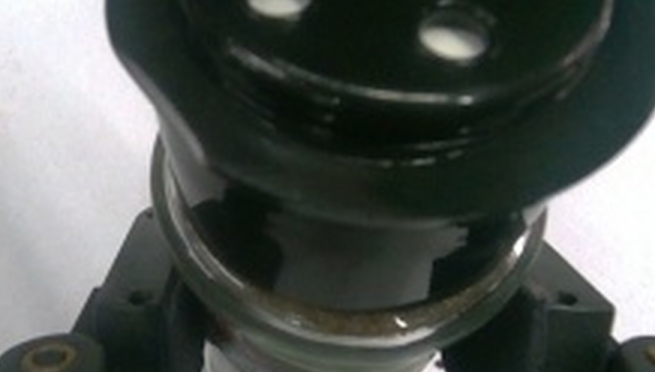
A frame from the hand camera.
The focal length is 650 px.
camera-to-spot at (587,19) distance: 4cm
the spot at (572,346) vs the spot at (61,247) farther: the spot at (61,247)
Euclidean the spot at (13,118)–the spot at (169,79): 14cm
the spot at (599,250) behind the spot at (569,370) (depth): 8cm
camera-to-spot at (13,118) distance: 16cm
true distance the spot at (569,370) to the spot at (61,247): 11cm
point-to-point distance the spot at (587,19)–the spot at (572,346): 4cm
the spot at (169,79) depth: 4cm
